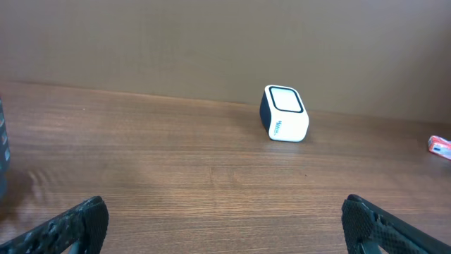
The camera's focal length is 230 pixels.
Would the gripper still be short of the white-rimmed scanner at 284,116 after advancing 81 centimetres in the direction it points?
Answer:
No.
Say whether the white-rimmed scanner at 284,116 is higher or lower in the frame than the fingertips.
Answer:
In the frame, the white-rimmed scanner at 284,116 appears higher than the fingertips.
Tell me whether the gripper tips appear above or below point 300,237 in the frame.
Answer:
The gripper tips appear above point 300,237 in the frame.
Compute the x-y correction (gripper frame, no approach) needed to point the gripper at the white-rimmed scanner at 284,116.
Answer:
It's 12.3 centimetres to the right and 12.1 centimetres down.
